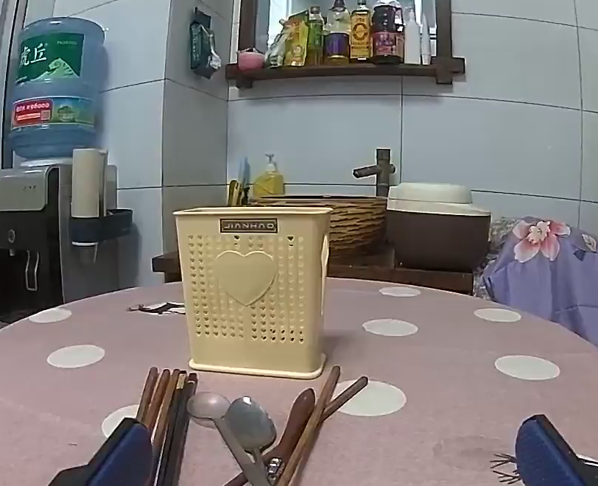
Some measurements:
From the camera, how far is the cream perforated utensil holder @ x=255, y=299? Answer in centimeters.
Looks like 40.6 cm.

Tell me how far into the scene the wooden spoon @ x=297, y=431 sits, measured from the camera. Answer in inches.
11.5 in.

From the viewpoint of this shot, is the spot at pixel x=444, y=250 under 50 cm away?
no

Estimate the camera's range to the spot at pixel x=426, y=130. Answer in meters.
I'd estimate 1.357 m.

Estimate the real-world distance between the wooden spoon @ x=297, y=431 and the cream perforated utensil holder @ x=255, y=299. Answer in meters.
~0.143 m

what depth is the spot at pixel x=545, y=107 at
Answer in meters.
It's 1.239 m away.

